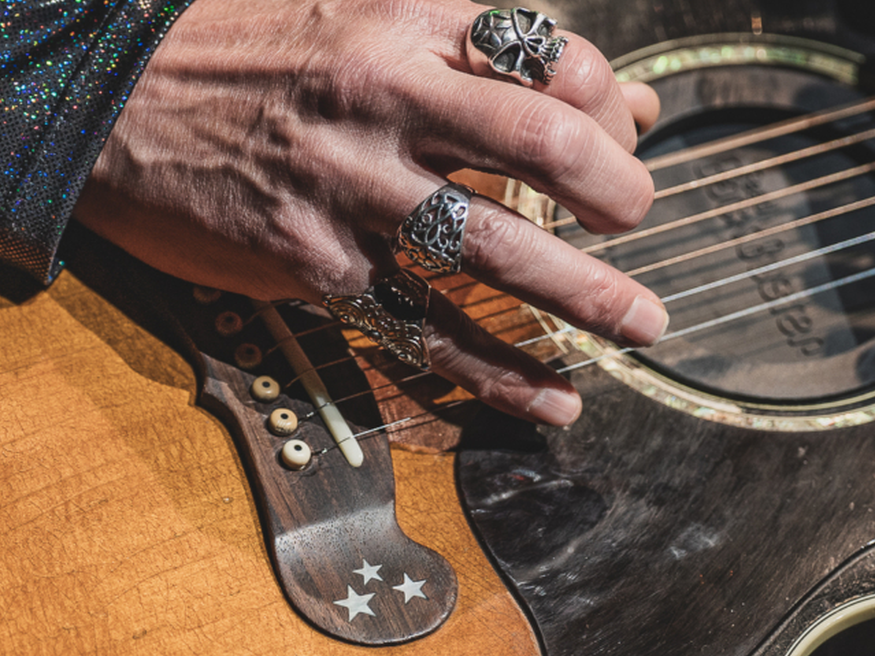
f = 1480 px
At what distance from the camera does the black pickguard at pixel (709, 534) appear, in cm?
40.9 centimetres.
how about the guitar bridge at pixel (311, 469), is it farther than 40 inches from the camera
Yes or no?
No.
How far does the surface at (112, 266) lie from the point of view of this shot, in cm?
41.9 centimetres.
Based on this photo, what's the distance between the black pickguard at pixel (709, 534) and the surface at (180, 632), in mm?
147 millimetres.
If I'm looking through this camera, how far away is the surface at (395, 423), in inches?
16.1 inches.
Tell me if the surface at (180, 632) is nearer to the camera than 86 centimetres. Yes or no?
Yes.
